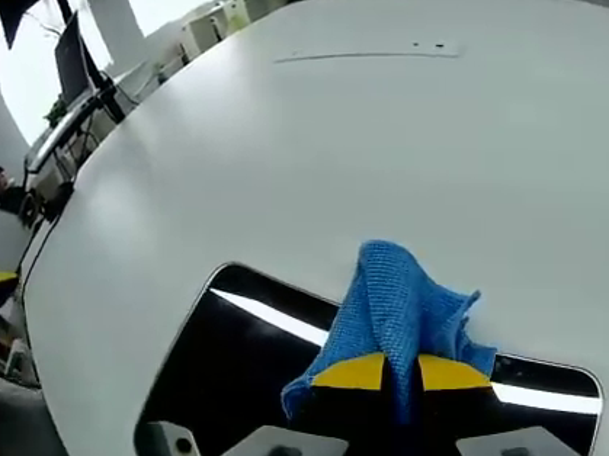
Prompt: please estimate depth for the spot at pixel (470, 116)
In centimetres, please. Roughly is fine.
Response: 22 centimetres

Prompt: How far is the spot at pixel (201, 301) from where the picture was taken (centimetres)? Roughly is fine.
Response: 19 centimetres

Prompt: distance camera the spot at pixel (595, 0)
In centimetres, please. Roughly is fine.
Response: 97 centimetres

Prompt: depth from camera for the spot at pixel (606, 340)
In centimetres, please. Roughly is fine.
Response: 9 centimetres

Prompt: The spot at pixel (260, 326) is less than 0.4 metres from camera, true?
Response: Yes

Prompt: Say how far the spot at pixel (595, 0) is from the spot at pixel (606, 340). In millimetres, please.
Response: 2722 millimetres

